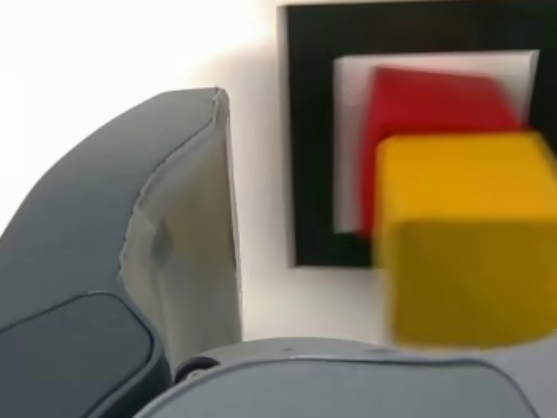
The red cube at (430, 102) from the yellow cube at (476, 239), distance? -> Approx. 5.7 centimetres.
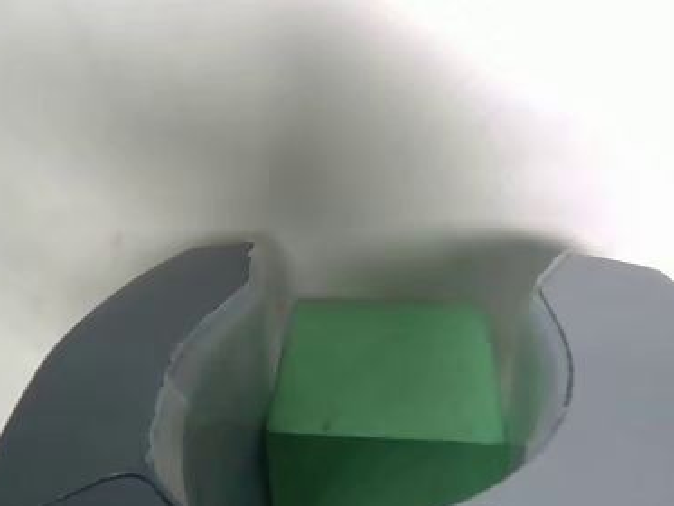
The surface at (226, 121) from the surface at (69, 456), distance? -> Approx. 8.7 centimetres.
